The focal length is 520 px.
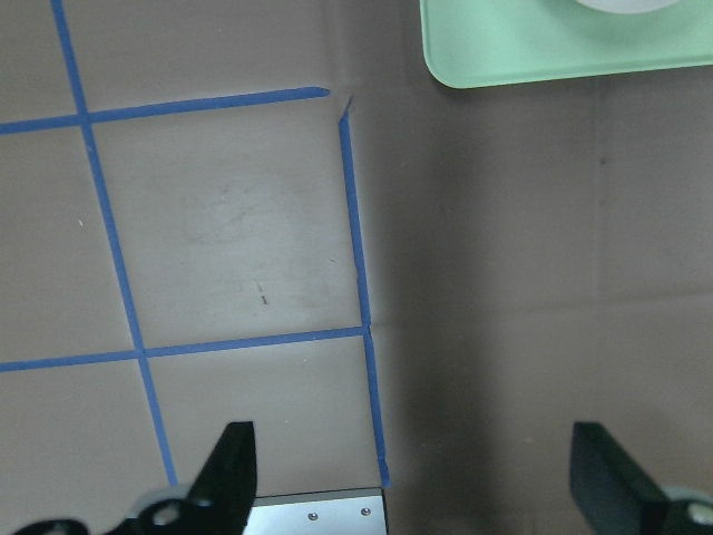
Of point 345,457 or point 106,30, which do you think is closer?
point 106,30

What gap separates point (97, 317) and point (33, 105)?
20.8 centimetres

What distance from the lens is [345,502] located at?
22.54 inches

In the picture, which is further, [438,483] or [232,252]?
[438,483]

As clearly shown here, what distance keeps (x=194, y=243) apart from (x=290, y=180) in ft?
0.37

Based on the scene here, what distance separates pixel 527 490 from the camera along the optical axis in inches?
23.23

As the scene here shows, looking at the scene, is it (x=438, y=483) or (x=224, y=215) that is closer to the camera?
(x=224, y=215)

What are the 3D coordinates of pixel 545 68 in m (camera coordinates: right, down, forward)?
(0.163, -0.179, 0.472)

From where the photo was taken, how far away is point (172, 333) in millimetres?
536

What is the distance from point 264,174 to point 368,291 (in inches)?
6.01

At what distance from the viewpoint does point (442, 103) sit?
1.570ft

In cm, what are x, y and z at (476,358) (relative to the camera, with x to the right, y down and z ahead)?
(11.6, 9.6, 54.8)

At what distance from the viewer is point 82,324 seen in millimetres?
532

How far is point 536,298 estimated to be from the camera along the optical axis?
1.745 ft

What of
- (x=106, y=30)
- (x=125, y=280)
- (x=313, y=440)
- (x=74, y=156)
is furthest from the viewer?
(x=313, y=440)

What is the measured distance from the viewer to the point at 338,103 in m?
0.48

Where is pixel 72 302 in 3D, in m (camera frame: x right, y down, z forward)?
(-0.295, 0.036, 0.525)

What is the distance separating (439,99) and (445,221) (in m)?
0.11

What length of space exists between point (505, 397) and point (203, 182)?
381 mm

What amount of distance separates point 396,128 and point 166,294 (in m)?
0.28

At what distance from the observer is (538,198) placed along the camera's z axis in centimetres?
50.5

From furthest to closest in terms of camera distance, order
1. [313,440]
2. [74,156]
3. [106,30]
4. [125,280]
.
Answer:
[313,440] → [125,280] → [74,156] → [106,30]

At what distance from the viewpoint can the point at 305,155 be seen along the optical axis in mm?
489
